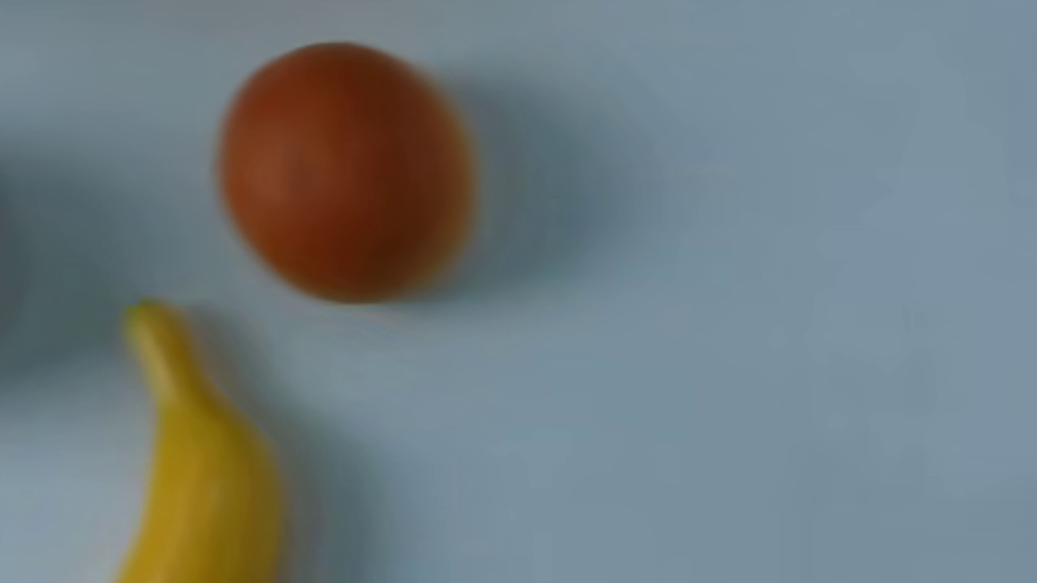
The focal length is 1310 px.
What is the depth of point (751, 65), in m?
0.39
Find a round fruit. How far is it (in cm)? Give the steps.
Location: (345, 155)
Opposite edges: (252, 76), (444, 268)
Size in the image = sqrt((444 - 252)^2 + (268 - 76)^2) = 272 px
True size: about 6.8 cm
Distance = focal length * true size / size in the image = 1310 * 6.8 / 272 = 32.8 cm
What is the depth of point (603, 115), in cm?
38.8
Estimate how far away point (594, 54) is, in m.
0.39
